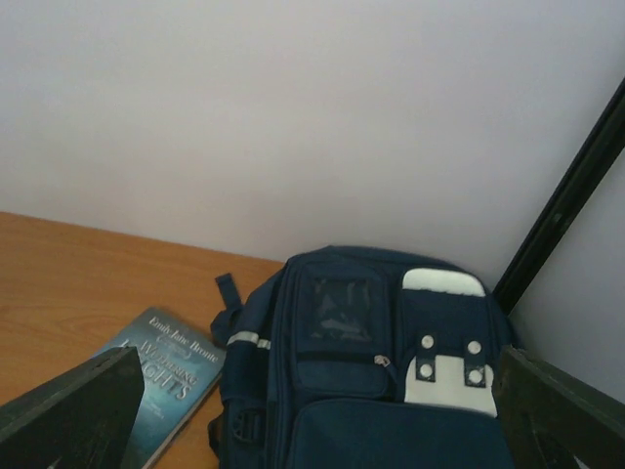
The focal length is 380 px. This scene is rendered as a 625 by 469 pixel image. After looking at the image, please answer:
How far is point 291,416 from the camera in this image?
0.41 meters

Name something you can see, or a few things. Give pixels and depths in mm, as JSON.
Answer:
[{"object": "student bag", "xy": [391, 382], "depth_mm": 441}]

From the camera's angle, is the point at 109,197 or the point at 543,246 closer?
the point at 543,246

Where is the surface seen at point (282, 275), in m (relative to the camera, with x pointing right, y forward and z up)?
(-0.041, 0.521, -0.056)

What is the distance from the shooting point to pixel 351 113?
48.7cm

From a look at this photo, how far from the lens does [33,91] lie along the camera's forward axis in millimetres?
527

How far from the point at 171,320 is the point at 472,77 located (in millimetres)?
494

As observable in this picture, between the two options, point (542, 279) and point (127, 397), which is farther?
point (542, 279)

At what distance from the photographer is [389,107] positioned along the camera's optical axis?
476 mm

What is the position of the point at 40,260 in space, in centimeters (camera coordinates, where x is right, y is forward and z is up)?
(-44.1, 61.2, -4.3)

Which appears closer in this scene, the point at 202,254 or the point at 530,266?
the point at 530,266

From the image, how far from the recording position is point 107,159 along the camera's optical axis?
585 millimetres

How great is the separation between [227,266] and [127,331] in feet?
0.62

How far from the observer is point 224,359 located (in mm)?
498

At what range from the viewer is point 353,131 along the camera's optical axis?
503 millimetres

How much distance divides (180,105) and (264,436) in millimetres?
422

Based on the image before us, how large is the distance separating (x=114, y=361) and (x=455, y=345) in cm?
45.3

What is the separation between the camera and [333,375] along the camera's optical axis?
1.424 ft
